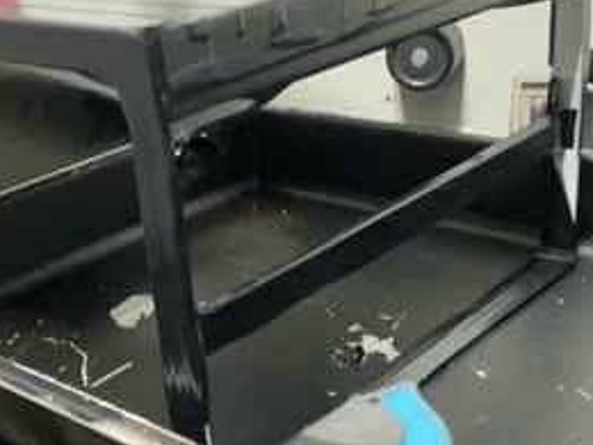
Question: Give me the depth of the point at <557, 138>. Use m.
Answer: 0.426 m.

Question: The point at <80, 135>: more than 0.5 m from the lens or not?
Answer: Yes.

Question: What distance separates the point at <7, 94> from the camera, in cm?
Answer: 76.8 cm.

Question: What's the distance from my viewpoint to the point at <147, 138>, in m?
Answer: 0.263 m.

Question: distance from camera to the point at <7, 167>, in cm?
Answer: 65.4 cm.

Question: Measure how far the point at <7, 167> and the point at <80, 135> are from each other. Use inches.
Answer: 2.6 in.

